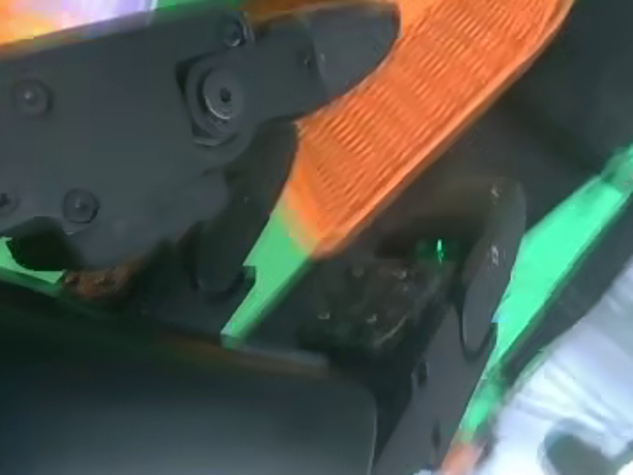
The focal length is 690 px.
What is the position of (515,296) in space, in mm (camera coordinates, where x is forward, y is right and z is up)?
(1031, 303, -91)

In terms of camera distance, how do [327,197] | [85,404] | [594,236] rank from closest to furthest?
[85,404]
[327,197]
[594,236]

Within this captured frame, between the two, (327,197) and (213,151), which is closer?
(213,151)

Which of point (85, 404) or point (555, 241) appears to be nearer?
point (85, 404)

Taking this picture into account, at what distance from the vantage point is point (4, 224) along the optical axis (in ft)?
0.300

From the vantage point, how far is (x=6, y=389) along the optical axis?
0.232 ft

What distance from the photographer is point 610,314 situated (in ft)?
5.584

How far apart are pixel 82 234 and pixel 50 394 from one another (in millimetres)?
31

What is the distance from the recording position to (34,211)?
3.68 inches

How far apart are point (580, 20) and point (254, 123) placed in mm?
1041

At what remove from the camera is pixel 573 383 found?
190.5 centimetres

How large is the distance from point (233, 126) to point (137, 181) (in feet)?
0.057

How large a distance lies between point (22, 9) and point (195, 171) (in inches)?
9.95

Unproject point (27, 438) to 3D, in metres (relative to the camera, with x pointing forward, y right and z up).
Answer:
(0.069, -0.028, -0.020)

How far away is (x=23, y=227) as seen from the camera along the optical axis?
95 mm

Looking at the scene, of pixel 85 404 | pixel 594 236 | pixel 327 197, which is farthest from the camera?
pixel 594 236

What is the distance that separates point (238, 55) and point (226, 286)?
53mm

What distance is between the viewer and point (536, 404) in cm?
192.1

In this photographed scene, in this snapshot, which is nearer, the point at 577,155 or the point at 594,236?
the point at 577,155

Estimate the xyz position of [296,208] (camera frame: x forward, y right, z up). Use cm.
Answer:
(48.3, -1.3, 2.0)

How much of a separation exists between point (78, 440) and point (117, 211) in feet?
0.125

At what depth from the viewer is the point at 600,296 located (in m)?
1.376

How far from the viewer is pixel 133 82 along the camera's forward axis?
99 millimetres
